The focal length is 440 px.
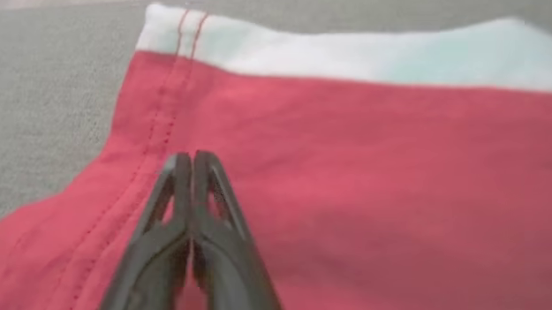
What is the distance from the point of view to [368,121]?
0.466 ft

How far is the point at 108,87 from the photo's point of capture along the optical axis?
0.639ft

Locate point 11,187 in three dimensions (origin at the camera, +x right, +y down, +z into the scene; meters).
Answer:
(-0.103, 0.013, 0.155)

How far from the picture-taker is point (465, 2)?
0.22m

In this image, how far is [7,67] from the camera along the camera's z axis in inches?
8.65

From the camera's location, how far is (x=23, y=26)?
0.26 meters

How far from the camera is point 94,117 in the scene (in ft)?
0.59

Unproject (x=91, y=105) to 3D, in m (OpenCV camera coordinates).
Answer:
(-0.083, -0.022, 0.186)

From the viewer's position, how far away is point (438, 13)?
0.22m

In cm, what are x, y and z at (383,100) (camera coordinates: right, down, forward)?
(3.3, -1.8, 14.8)

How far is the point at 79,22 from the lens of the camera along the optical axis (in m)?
0.26

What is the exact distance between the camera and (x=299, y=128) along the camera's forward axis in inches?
5.43
